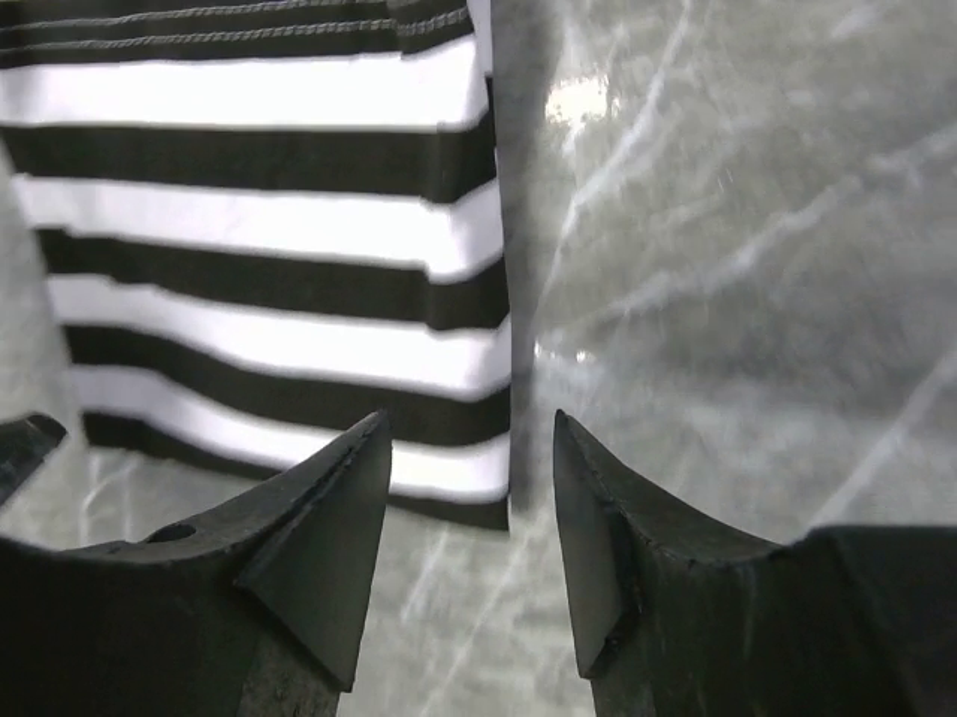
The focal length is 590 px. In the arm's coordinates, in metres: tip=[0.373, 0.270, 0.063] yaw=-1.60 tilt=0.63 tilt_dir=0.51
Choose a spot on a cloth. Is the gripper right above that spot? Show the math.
Cloth: at (257, 185)
Where the gripper would land: (515, 378)
Error right in the image ≈ -0.084 m
Error up in the image ≈ 0.057 m
Image right, in the arm's axes = (cos(yaw), sin(yaw)) = (cos(-1.60), sin(-1.60)) = (-0.029, -1.000)
Image up, in the arm's axes = (-sin(yaw), cos(yaw)) = (1.000, -0.029)
Move = error right × image right + error up × image up = -0.084 × (-0.029, -1.000) + 0.057 × (1.000, -0.029) = (0.059, 0.082) m
New position = tip + move = (0.373, 0.270) + (0.059, 0.082) = (0.432, 0.352) m
Distance to move = √(0.059² + 0.082²) = 0.101 m
Lined up (within 0.02 m)? 0.101 ≥ 0.02, so no
